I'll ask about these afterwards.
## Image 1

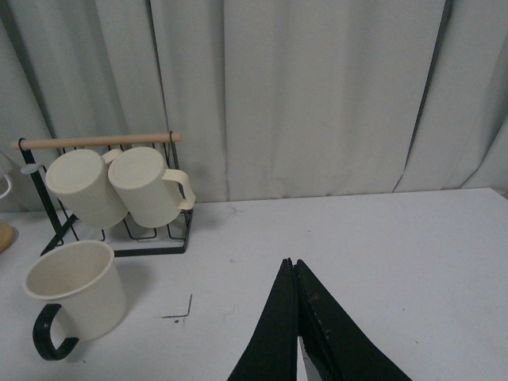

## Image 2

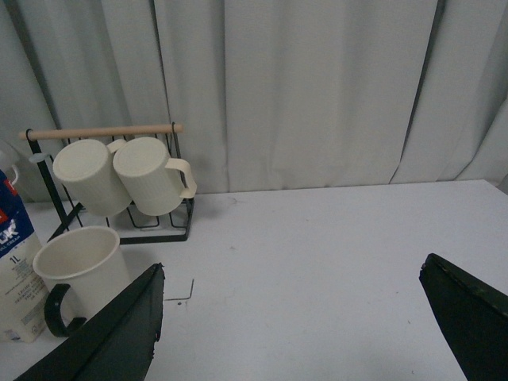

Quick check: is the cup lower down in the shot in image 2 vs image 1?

No

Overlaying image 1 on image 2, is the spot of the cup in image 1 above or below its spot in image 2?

Below

